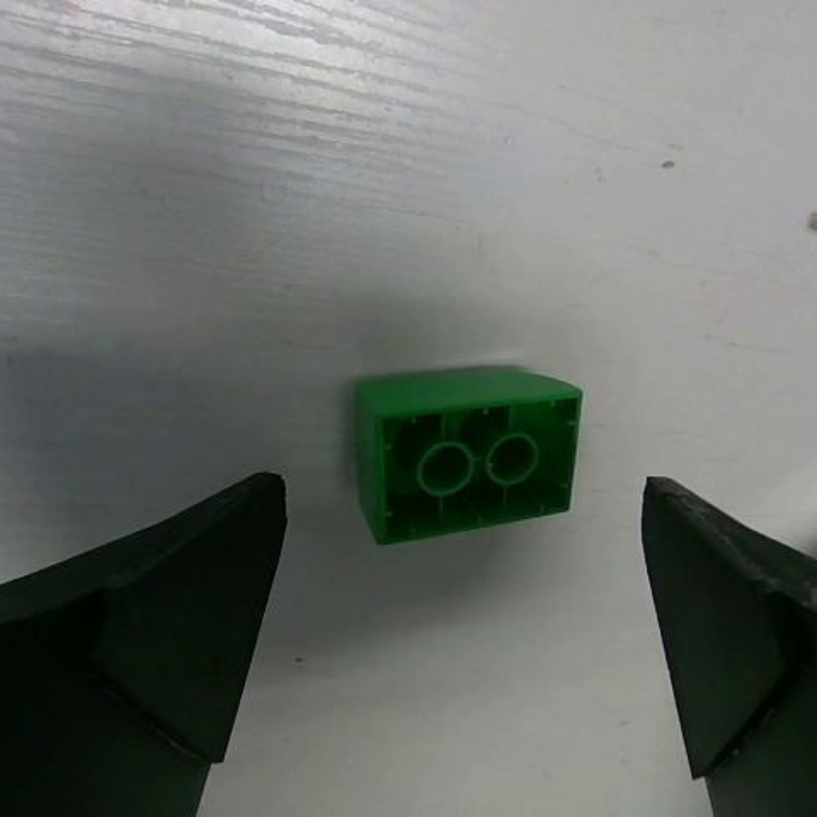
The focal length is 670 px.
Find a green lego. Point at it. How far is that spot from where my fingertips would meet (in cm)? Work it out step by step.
Where the fingertips would meet: at (460, 490), depth ≈ 14.9 cm
Green lego: at (465, 450), depth ≈ 14.6 cm
Ahead = object depth - fingertip depth = 14.6 - 14.9 = -0.3 cm
Right of the fingertips ≈ 0.1 cm
Down from the fingertips ≈ -0.9 cm
Distance = √(ahead² + right² + down²) = √((-0.3)² + 0.1² + (-0.9)²) = 1.0 cm
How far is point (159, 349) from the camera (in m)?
0.135
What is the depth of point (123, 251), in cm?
12.6
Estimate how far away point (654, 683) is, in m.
0.240
